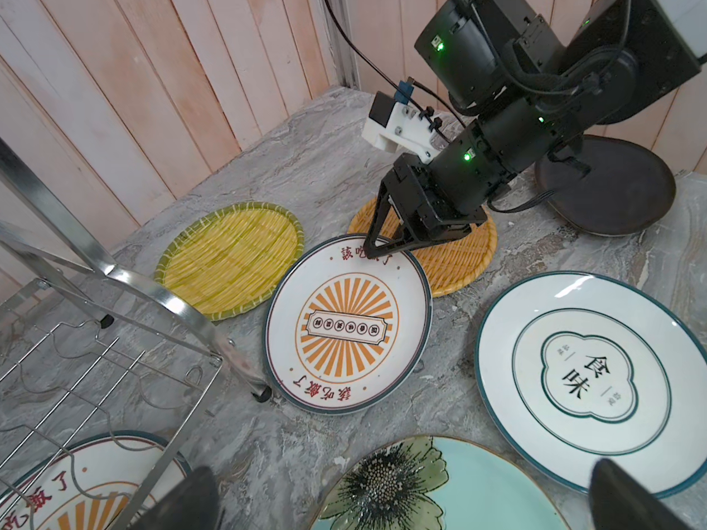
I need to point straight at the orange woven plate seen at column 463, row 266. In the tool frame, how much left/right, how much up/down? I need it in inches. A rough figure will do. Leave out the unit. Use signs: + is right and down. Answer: (3, 4)
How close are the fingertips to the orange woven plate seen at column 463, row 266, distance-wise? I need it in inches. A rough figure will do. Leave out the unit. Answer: 13
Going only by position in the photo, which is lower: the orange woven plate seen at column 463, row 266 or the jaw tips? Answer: the jaw tips
